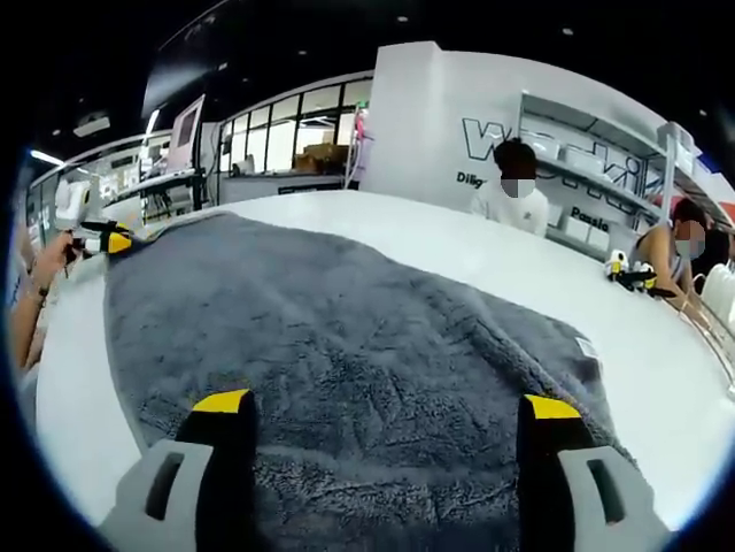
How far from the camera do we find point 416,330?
0.186 meters

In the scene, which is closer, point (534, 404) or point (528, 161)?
point (534, 404)

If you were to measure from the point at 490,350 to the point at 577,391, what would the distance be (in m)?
0.084

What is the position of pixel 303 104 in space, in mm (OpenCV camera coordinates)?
(-1412, -3390, 3401)

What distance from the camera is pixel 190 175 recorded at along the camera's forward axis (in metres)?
0.504

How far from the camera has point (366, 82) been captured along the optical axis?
9.145ft

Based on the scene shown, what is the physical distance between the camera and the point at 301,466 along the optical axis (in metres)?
0.083

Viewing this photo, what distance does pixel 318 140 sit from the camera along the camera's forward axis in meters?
3.592

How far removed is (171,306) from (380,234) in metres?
0.357

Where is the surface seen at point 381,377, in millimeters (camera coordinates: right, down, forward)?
(1, 55, 140)

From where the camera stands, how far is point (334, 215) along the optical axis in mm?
548

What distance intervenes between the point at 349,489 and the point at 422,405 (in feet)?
0.206

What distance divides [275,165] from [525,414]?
535.3cm

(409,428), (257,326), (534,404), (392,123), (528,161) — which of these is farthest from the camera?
(392,123)

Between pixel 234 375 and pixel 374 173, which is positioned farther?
pixel 374 173

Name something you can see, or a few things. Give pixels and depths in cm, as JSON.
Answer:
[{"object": "white table", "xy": [482, 247], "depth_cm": 45.6}]

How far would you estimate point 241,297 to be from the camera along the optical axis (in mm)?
196

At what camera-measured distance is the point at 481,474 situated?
0.084 m
